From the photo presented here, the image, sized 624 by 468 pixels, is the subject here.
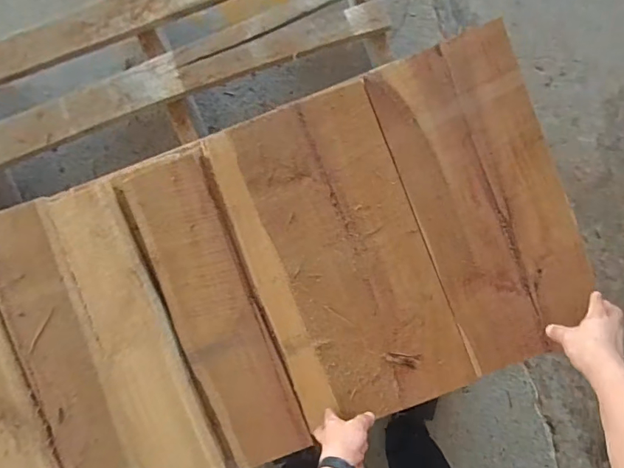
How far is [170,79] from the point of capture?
1.080 m

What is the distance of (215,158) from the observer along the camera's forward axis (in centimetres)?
74.7

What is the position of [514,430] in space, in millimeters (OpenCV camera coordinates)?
(528, 515, 1097)

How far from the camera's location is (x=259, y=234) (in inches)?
28.70

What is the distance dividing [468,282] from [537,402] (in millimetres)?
652

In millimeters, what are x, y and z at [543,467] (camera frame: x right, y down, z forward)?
(608, 617, 1090)

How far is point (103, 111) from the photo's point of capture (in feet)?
3.658

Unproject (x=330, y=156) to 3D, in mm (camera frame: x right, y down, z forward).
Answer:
(32, -117, 706)

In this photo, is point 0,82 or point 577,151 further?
point 0,82

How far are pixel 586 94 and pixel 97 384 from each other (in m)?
1.249

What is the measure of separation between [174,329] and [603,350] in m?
0.625

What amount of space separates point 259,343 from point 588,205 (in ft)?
2.950

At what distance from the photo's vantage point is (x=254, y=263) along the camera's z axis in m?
0.738

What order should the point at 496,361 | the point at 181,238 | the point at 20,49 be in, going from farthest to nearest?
the point at 20,49 → the point at 181,238 → the point at 496,361

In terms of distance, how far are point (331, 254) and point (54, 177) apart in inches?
36.97

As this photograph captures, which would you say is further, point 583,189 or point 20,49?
point 20,49

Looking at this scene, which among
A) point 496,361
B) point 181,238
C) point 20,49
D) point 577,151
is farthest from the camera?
point 20,49

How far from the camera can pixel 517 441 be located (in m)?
1.097

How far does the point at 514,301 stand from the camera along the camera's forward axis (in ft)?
2.174

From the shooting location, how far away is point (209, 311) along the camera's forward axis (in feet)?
2.466

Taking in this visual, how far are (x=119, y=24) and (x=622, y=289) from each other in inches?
53.07

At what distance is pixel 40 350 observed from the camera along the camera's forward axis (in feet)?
2.675

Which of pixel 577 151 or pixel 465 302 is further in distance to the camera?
pixel 577 151
